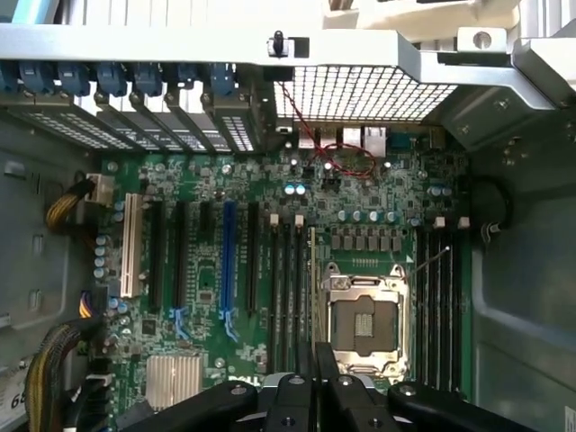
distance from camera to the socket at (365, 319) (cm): 30.0
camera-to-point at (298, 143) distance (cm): 30.9
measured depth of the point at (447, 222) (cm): 29.2
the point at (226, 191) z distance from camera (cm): 31.0
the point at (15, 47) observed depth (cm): 15.9
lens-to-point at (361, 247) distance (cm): 30.0
